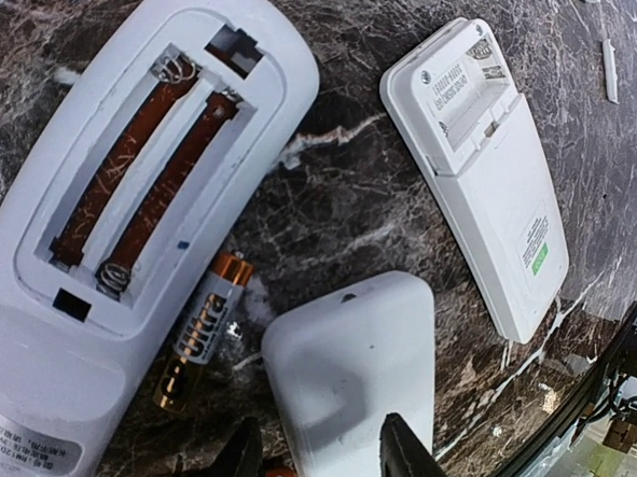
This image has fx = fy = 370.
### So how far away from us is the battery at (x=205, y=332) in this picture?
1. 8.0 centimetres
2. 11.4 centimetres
1. 8.0 centimetres

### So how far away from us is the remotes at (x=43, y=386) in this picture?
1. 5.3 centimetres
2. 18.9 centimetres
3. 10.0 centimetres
1. 5.3 centimetres

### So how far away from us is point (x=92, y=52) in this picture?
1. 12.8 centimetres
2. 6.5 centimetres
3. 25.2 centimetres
2. 6.5 centimetres

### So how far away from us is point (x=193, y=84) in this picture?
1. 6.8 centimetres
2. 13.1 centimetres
1. 6.8 centimetres

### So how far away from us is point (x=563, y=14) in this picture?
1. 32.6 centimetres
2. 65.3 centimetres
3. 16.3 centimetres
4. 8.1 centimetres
3. 16.3 centimetres

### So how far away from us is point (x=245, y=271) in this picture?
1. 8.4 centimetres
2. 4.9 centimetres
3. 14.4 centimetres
1. 8.4 centimetres

